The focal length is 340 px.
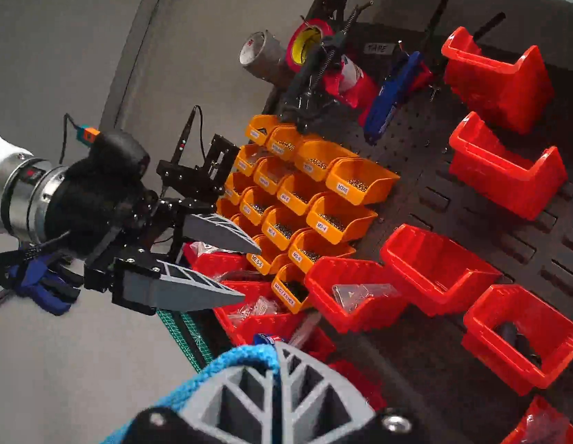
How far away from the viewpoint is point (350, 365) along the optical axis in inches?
21.89

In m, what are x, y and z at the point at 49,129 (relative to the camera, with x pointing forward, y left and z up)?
(1.902, 1.431, 0.583)

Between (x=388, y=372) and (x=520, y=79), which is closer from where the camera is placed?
(x=520, y=79)

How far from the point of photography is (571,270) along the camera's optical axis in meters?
0.39

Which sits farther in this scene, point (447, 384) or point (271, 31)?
point (271, 31)

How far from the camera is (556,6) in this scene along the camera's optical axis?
533 millimetres

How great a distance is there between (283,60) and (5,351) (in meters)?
0.75

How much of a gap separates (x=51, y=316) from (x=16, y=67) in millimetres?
1876

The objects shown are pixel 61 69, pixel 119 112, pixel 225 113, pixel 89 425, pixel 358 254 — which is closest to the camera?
pixel 89 425

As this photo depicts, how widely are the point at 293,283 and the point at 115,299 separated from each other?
479 mm

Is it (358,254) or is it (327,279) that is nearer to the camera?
(327,279)

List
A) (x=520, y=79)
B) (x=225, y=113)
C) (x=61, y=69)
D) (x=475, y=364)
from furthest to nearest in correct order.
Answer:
1. (x=61, y=69)
2. (x=225, y=113)
3. (x=475, y=364)
4. (x=520, y=79)

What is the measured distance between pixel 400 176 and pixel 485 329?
33.8 cm

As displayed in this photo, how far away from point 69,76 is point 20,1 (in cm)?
50.5

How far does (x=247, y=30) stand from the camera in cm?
128.7

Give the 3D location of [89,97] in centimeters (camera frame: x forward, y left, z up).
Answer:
(196.8, 119.7, 78.4)

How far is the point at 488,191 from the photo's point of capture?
0.36 m

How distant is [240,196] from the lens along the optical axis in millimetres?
799

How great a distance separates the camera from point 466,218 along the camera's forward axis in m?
0.50

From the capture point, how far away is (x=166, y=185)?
28.22 inches

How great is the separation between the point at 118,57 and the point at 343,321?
2194 millimetres

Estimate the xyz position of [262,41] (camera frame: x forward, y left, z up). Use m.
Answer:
(0.716, 0.050, 0.385)

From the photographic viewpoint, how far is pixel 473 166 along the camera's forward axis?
0.36 meters
